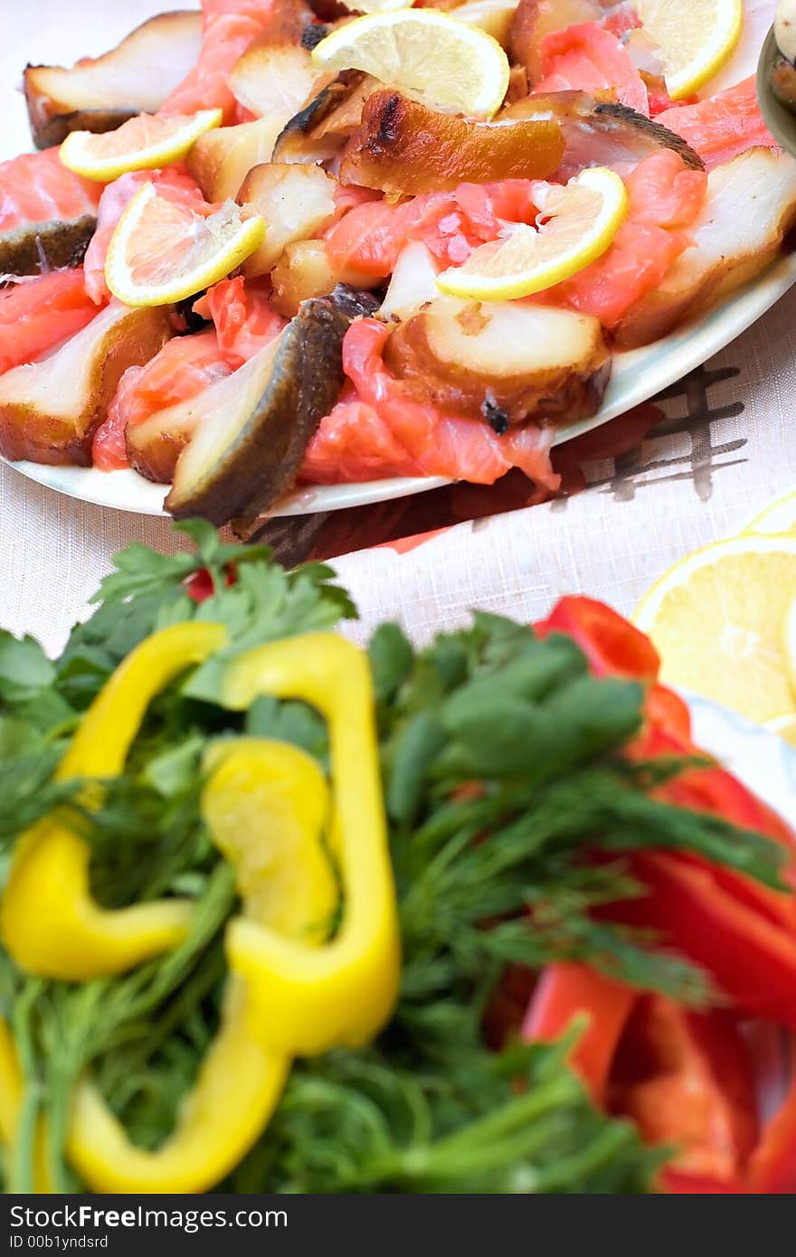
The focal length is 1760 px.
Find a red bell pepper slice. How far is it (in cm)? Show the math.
Pixel: (687, 1091)
Edge pixels: (651, 996), (724, 1189)
Apparent span = √((724 - 651)² + (1189 - 996)²) = 206 px
True span ≈ 3.2 cm
Distance from the camera = focal length · true span / apparent span = 1760 · 3.2 / 206 = 27.3 cm
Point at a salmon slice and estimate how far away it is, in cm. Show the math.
Pixel: (412, 431)
Edge pixels: (334, 409), (557, 477)
Apparent span = √((557 - 334)² + (477 - 409)²) = 233 px
True span ≈ 6.1 cm
Distance from the camera = focal length · true span / apparent span = 1760 · 6.1 / 233 = 46.1 cm
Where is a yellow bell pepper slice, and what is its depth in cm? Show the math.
Pixel: (237, 1063)
Edge pixels: (161, 1191), (300, 753)
Apparent span = √((300 - 161)² + (1191 - 753)²) = 460 px
True span ≈ 6.8 cm
Distance from the camera = focal length · true span / apparent span = 1760 · 6.8 / 460 = 26.0 cm
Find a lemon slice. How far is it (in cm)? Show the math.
Pixel: (422, 58)
Edge pixels: (327, 35), (506, 78)
Apparent span = √((506 - 327)² + (78 - 35)²) = 184 px
True span ≈ 5.5 cm
Distance from the camera = focal length · true span / apparent span = 1760 · 5.5 / 184 = 52.6 cm
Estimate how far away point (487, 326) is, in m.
0.462
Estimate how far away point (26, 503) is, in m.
0.545
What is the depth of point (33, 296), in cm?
54.7
